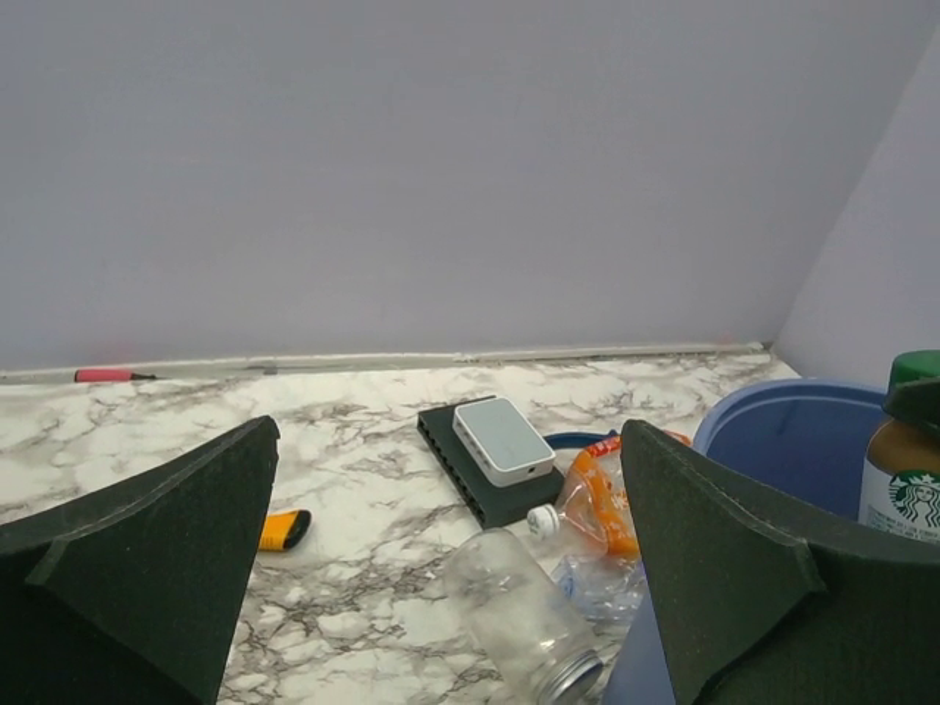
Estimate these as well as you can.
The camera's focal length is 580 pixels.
> Suppose you drive the end effector forward by 30 centimeters. Would you still come up short of the cap located at (544, 520)?
no
> left or right to line up w/ the cap located at (544, 520)?
right
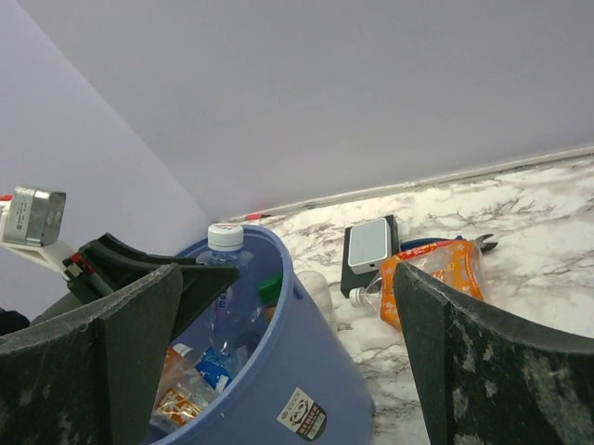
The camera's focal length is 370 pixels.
> Suppose you drive the end effector forward by 24 centimeters. Would you still come up short of the green cap located at (269, 289)?
no
> left or right to line up w/ the green cap located at (269, 289)?
left
